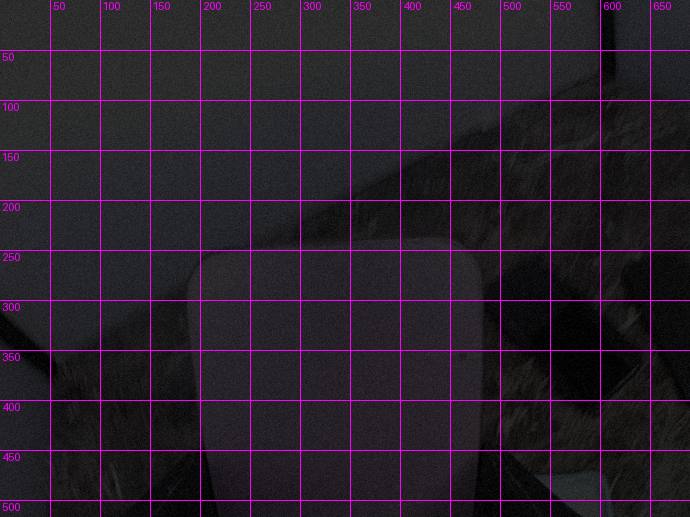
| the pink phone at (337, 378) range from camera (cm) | 8.3 |
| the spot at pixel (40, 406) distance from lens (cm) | 45.2 |
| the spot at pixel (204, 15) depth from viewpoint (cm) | 37.6 |
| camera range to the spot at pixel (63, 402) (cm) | 42.9 |
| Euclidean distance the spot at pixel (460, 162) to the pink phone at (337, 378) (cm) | 49.7 |
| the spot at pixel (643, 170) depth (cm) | 39.8 |
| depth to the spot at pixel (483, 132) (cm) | 56.4 |
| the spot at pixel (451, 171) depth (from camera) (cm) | 51.6 |
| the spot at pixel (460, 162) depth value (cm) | 52.5 |
